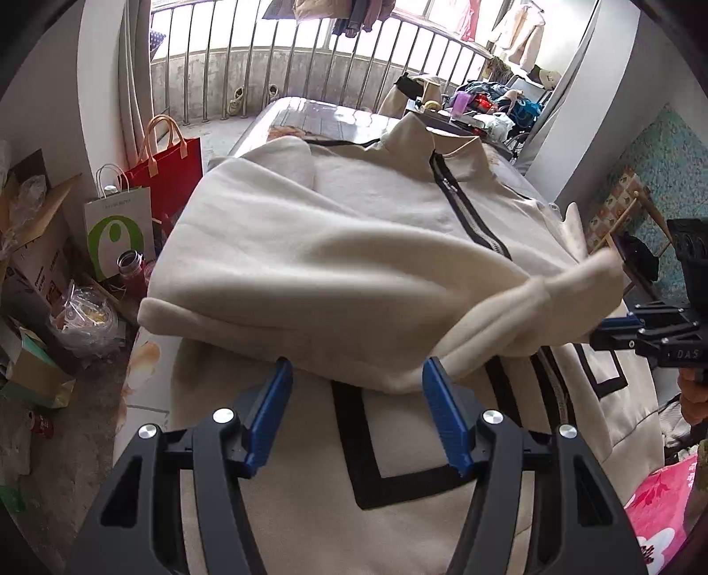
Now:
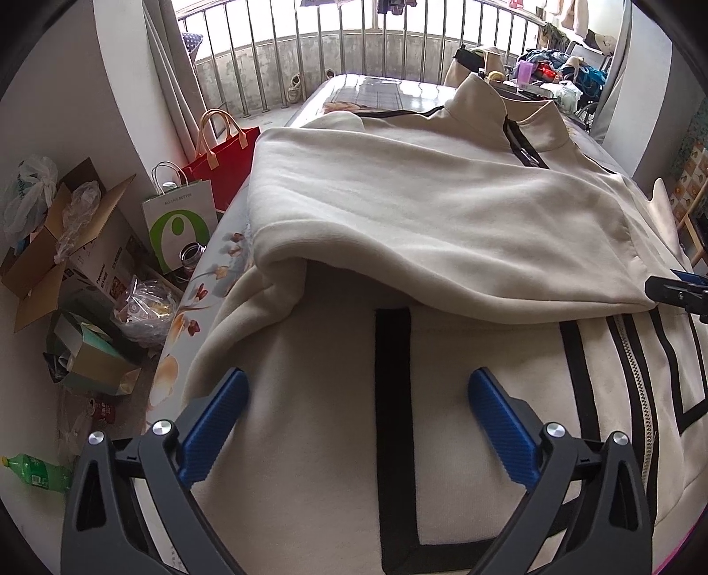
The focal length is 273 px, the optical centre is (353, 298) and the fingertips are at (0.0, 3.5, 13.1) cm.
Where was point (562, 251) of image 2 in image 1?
[471, 270]
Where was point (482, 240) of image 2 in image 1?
[404, 260]
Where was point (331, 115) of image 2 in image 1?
[282, 140]
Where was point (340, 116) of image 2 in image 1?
[291, 142]
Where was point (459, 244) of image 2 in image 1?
[386, 262]
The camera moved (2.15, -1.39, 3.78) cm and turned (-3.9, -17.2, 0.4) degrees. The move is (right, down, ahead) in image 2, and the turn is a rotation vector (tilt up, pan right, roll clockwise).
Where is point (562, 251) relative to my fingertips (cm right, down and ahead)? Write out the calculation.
In image 1: (471, 270)
Lens distortion: too large to triangulate
Depth by eye: about 14.0 cm
Right of the camera: about 13.8 cm
Down from the camera: about -3.1 cm
Offset = (right, down, depth) - fingertips = (13.8, -3.1, 14.0) - (0.0, 3.5, 13.1) = (13.8, -6.6, 0.9) cm
If I closed now, would that point be between the fingertips? no
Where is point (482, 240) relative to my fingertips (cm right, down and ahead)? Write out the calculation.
In image 1: (404, 260)
Lens distortion: too large to triangulate
Depth by eye: about 14.2 cm
Right of the camera: about 7.4 cm
Down from the camera: about -3.3 cm
Offset = (right, down, depth) - fingertips = (7.4, -3.3, 14.2) - (0.0, 3.5, 13.1) = (7.4, -6.8, 1.1) cm
If I closed now, would that point be between the fingertips? no
